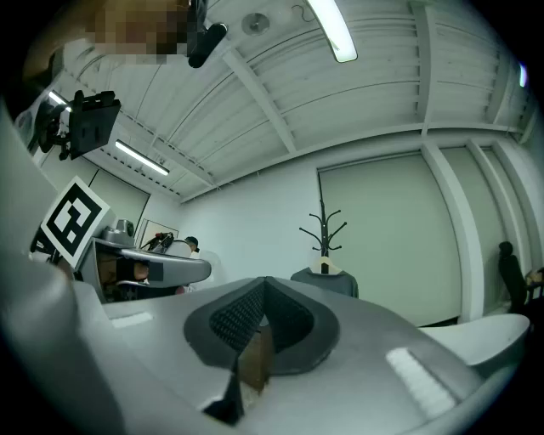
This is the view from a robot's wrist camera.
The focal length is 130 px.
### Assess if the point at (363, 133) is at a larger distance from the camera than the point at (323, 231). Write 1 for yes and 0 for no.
1

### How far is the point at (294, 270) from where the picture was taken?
~4.6 feet

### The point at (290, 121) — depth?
~4.9 feet

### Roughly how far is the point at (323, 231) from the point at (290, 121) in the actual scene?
~4.9 feet

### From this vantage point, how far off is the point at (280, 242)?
~5.4 feet

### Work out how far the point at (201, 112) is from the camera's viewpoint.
~4.6 feet

